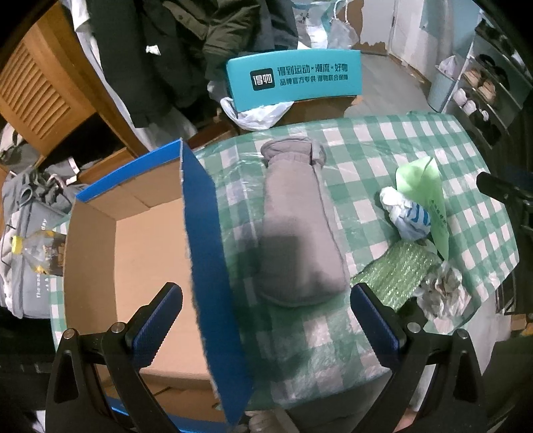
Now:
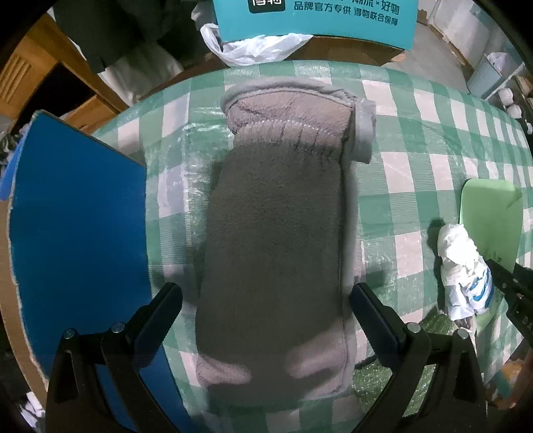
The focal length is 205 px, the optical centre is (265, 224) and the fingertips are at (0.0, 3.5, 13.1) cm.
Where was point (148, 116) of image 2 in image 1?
[210, 158]
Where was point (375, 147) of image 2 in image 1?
[334, 162]
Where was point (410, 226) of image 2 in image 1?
[362, 197]
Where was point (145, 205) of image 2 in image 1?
[217, 202]
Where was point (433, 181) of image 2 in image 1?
[372, 172]
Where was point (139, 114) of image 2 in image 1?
[203, 156]
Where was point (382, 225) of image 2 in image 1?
[345, 198]
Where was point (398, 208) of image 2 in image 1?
[352, 189]
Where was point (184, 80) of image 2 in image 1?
[231, 138]
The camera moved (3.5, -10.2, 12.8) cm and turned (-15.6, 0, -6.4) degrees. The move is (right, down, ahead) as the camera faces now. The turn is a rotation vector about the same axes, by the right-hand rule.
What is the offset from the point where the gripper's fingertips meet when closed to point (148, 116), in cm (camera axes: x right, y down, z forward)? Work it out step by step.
Same point in image 1: (210, 158)
Lens distortion: too large to triangulate
Depth by eye ≈ 14.7 cm
Right of the camera ≈ -10.9 cm
Down from the camera ≈ -10.0 cm
Offset = (right, down, depth) - fingertips = (-10.9, -10.0, 14.7) - (0.0, 3.5, 13.1) = (-10.9, -13.5, 1.6) cm
Between the fingers? no
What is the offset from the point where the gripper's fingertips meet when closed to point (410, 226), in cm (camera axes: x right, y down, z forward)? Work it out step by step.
Same point in image 1: (362, 197)
Lens distortion: too large to triangulate
Depth by eye ≈ 13.6 cm
Right of the camera ≈ 11.9 cm
Down from the camera ≈ 0.2 cm
Offset = (right, down, depth) - fingertips = (11.9, 0.2, 13.6) - (0.0, 3.5, 13.1) = (11.9, -3.3, 0.5) cm
Between the fingers? no
